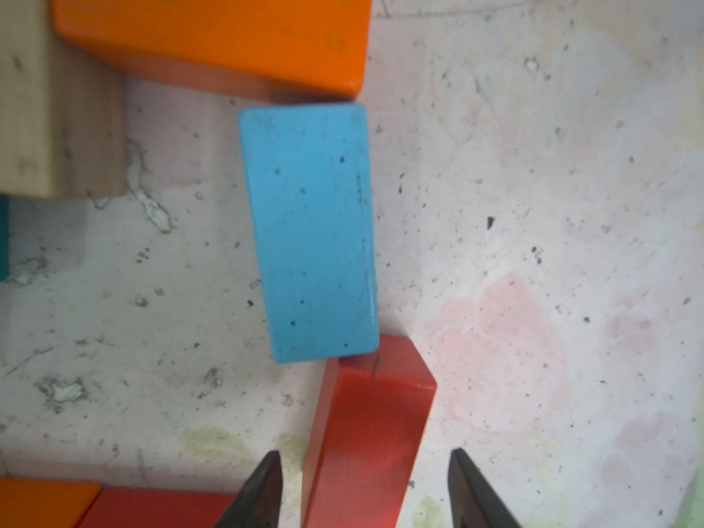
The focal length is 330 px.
Depth-wise, along the approach, the blue brick at pixel column 305, row 145 lies in front of the fingers by 1.7 cm.
Along where the gripper points, the separation between its tips and the orange brick at pixel column 276, row 50 is 1.9 cm.
Measured left/right from the fingertips, the blue brick at pixel column 305, row 145 sits 1.4 cm left.
With respect to the fingers, the orange brick at pixel column 276, row 50 is located on the left.
In the tool frame, the up-or-down offset from the tool line to the orange brick at pixel column 276, row 50 is 9.8 cm up.
